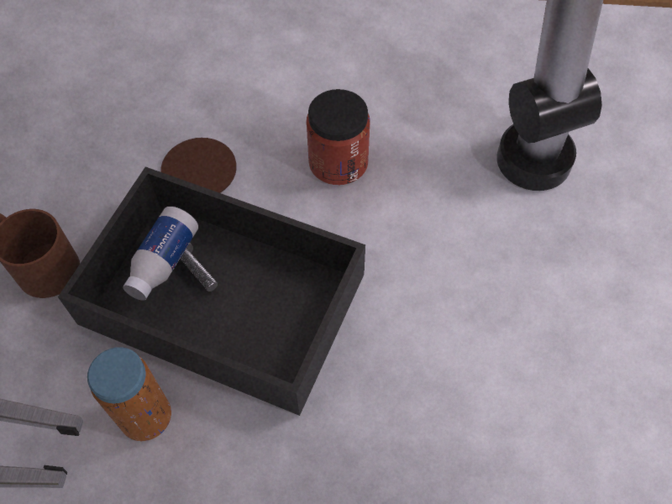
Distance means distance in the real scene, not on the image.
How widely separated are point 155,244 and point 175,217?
0.044 meters

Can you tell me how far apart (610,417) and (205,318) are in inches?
19.35

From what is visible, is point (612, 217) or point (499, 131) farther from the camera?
point (499, 131)

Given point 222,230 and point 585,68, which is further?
point 222,230

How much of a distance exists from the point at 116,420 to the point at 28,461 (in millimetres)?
138

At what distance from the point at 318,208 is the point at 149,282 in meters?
0.252

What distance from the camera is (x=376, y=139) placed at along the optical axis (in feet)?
3.559

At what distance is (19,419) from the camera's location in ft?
1.845

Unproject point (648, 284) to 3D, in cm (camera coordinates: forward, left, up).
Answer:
(96.7, -39.4, -4.1)

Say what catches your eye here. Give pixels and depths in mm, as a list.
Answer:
- bolt [197, 269]: 953 mm
- coaster [202, 163]: 1061 mm

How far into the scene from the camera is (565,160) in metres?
1.021

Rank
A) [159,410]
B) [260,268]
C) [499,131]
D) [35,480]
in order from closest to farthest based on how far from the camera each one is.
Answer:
[35,480] < [159,410] < [260,268] < [499,131]

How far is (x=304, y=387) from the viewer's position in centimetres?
85.2

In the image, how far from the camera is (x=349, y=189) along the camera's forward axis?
1.043 meters

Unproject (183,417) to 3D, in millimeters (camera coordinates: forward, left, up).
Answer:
(884, 176, -191)

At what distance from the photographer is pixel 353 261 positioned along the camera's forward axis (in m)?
0.900

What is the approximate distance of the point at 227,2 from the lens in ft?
4.022

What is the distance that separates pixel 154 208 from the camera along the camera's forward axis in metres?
1.017
